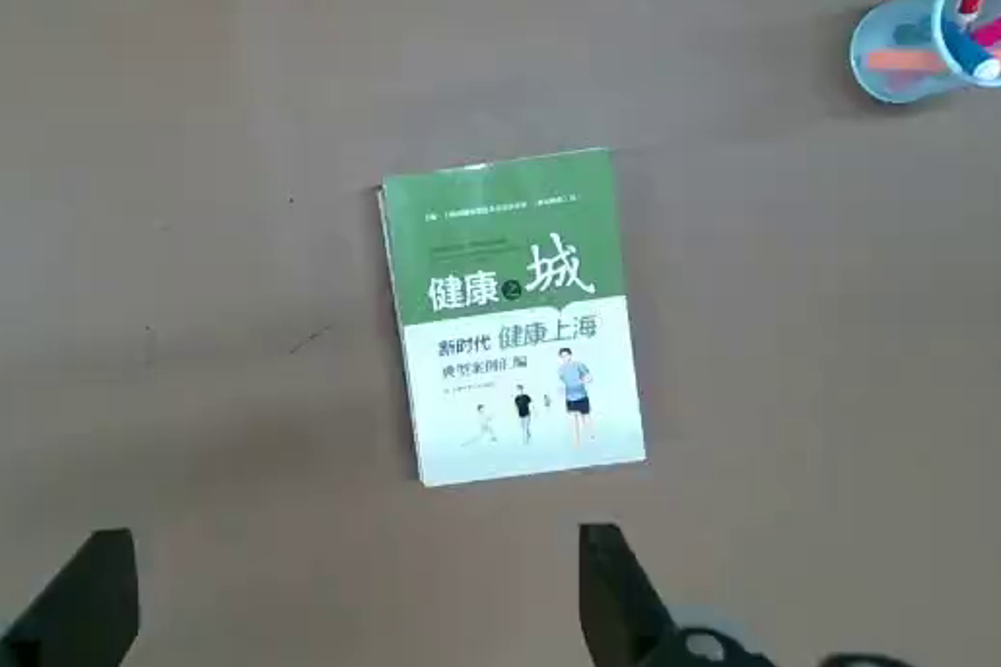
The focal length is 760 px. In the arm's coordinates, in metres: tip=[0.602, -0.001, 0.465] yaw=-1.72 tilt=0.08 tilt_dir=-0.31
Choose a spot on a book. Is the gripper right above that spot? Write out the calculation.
Book: at (504, 253)
Where the gripper would land: (389, 313)
Offset right in the picture ~ 0.088 m
Offset up in the picture ~ 0.048 m
Picture right, in the arm's axes = (cos(yaw), sin(yaw)) = (cos(-1.72), sin(-1.72)) = (-0.149, -0.989)
Picture up, in the arm's axes = (-sin(yaw), cos(yaw)) = (0.989, -0.149)
Move = offset right * picture right + offset up * picture up = 0.088 * (-0.149, -0.989) + 0.048 * (0.989, -0.149) = (0.034, -0.094) m
New position = tip + move = (0.602, -0.001) + (0.034, -0.094) = (0.636, -0.095) m
Length of the move = sqrt(0.034**2 + (-0.094)**2) = 0.100 m
Lined up (within 0.02 m)? 0.100 >= 0.02, so no
